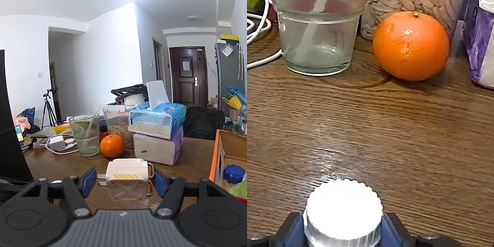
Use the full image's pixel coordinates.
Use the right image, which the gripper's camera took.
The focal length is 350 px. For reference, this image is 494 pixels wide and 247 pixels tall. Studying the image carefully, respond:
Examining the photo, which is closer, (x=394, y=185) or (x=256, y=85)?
(x=394, y=185)

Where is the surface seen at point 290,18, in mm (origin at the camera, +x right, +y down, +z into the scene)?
(-62, -84, 267)

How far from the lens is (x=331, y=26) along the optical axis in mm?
276

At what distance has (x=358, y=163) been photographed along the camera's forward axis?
0.712ft

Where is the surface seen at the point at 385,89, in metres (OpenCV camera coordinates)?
(0.012, -0.028, 0.293)

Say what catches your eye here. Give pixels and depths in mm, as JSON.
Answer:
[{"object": "straw", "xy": [320, 8], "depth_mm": 262}, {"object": "wooden table", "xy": [441, 141], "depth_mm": 245}, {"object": "white ribbed bottle cap", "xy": [344, 217], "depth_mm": 147}]

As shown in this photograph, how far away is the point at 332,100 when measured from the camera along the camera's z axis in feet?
0.885

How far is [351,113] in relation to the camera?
0.853 feet

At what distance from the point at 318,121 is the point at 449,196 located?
103 mm

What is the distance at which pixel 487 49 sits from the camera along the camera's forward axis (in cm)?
29.3

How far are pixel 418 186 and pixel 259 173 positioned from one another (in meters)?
0.094

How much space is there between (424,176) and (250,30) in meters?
0.251

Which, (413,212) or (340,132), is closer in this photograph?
(413,212)

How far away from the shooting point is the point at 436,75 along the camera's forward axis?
12.76 inches

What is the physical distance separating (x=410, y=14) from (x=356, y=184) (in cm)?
18.0

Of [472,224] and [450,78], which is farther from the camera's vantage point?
[450,78]

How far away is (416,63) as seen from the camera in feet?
0.930

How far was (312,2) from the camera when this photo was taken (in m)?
0.257
